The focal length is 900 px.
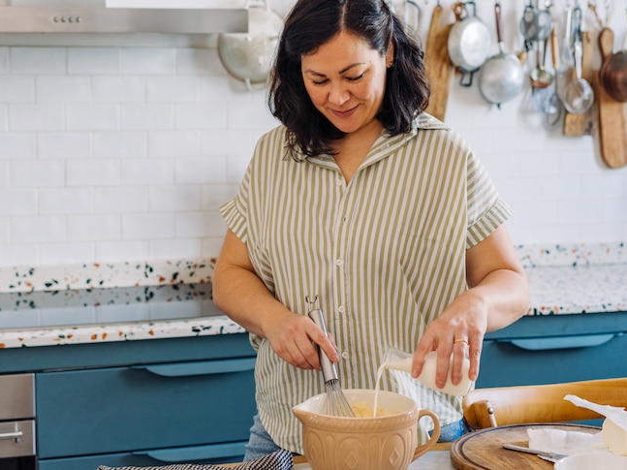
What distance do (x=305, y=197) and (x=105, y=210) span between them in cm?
141

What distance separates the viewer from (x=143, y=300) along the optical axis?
2649 mm

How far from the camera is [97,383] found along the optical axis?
2.19 m

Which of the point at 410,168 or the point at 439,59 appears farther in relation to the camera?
the point at 439,59

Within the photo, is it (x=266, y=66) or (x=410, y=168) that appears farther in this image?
(x=266, y=66)

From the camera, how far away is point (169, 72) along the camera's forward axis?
2780mm

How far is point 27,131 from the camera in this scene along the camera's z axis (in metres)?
2.70

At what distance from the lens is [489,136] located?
303 cm

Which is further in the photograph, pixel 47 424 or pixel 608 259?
pixel 608 259

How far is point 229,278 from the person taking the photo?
158cm

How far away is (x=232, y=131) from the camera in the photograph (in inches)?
112

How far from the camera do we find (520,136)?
3057 millimetres

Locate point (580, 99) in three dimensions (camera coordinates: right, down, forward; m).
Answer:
(0.90, -0.46, 3.04)

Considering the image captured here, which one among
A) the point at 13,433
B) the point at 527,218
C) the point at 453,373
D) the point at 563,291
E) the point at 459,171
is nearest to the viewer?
the point at 453,373

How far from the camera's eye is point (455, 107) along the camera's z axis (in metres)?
3.00

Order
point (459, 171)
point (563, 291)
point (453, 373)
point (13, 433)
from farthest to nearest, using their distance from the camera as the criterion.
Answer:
1. point (563, 291)
2. point (13, 433)
3. point (459, 171)
4. point (453, 373)

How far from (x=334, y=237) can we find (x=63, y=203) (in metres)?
1.51

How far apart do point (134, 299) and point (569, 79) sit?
1627 mm

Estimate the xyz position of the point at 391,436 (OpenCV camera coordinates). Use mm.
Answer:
(92, 238, 1063)

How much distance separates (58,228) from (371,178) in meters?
1.54

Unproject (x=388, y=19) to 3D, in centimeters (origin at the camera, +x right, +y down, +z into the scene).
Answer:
(12, -35, 146)

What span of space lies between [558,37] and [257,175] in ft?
6.00

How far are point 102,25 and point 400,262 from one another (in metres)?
1.23
